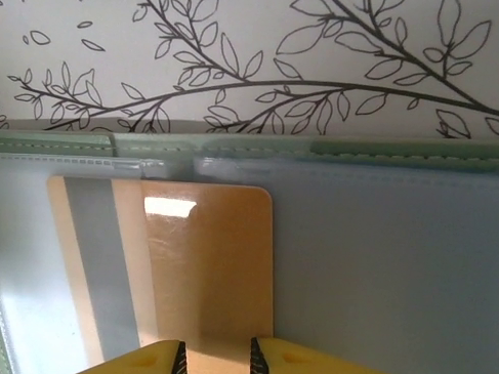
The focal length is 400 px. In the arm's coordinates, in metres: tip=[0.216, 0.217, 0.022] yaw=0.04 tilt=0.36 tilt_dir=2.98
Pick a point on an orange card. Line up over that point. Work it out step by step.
Orange card: pixel (201, 256)
Going straight down, the gripper lands at: (226, 341)
Gap right in the picture ~ -0.006 m
Gap up in the picture ~ 0.022 m
Picture right, in the arm's axes = (cos(yaw), sin(yaw)) = (cos(0.04), sin(0.04)) = (0.999, 0.040)
Picture up, in the arm's axes = (-sin(yaw), cos(yaw)) = (-0.040, 0.999)
Move = gap right * picture right + gap up * picture up = -0.006 * (0.999, 0.040) + 0.022 * (-0.040, 0.999) = (-0.007, 0.022) m
Target = tip + move = (0.216, 0.217) + (-0.007, 0.022) = (0.209, 0.239) m
Length of the move = sqrt((-0.007)**2 + 0.022**2) = 0.023 m
Lined up already (within 0.02 m)? 0.023 >= 0.02, so no
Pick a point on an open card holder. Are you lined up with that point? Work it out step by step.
Open card holder: pixel (395, 150)
Going straight down, the gripper lands at: (226, 341)
Gap right in the picture ~ 0.032 m
Gap up in the picture ~ 0.049 m
Picture right, in the arm's axes = (cos(yaw), sin(yaw)) = (cos(0.04), sin(0.04)) = (0.999, 0.040)
Picture up, in the arm's axes = (-sin(yaw), cos(yaw)) = (-0.040, 0.999)
Move = gap right * picture right + gap up * picture up = 0.032 * (0.999, 0.040) + 0.049 * (-0.040, 0.999) = (0.030, 0.050) m
Target = tip + move = (0.216, 0.217) + (0.030, 0.050) = (0.246, 0.267) m
Length of the move = sqrt(0.030**2 + 0.050**2) = 0.058 m
Lined up (within 0.02 m)? 0.058 >= 0.02, so no
